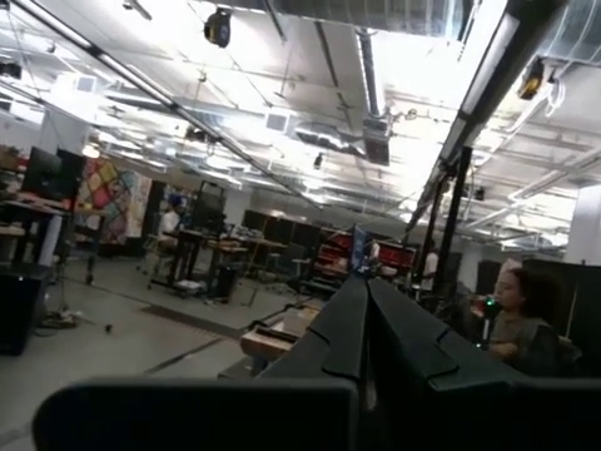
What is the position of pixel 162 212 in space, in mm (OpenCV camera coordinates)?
(-2036, -192, 6180)

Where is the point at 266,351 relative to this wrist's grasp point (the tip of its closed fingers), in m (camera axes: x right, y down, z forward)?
(-0.162, 0.513, 1.617)

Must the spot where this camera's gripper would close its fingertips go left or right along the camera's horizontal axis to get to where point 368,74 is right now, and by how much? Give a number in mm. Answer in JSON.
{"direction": "right", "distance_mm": 573}

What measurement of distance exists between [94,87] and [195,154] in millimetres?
1549

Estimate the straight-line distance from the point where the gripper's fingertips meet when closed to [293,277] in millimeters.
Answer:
5788

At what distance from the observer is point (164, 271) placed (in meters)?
6.196

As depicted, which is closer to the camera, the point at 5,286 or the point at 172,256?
the point at 5,286

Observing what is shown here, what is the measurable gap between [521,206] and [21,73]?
22.212 ft

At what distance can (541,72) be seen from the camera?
9.469 feet

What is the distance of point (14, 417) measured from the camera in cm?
227.2

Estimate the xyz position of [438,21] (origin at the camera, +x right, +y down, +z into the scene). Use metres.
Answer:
(0.771, -1.133, 2.197)

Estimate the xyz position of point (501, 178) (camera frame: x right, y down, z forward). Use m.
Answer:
(2.565, -0.598, 4.972)

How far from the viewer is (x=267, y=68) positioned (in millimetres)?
4329

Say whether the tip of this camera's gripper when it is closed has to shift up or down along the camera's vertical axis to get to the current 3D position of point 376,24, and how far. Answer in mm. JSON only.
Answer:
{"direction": "up", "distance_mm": 1203}

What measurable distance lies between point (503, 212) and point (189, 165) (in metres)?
4.453

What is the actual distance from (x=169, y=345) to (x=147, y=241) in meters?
2.880

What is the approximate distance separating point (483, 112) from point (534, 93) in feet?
3.418

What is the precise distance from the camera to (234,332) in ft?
15.229

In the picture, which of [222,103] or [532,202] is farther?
[222,103]

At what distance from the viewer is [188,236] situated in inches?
238.60

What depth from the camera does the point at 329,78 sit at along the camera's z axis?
4.162m

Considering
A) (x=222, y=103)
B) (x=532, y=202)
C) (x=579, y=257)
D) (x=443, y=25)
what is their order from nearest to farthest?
(x=443, y=25), (x=579, y=257), (x=532, y=202), (x=222, y=103)

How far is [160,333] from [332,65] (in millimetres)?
3131

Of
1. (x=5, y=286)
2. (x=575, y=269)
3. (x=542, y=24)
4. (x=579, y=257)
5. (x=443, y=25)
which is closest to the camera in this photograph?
(x=542, y=24)

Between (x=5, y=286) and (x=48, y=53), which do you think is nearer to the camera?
(x=5, y=286)

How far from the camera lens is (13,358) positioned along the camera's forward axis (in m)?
2.953

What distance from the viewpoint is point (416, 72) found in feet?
11.272
